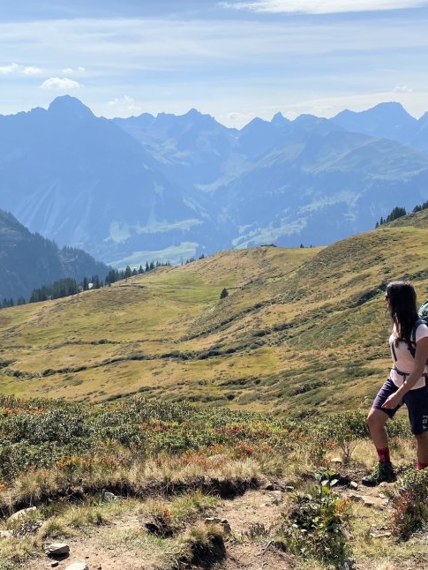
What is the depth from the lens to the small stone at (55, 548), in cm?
785.9
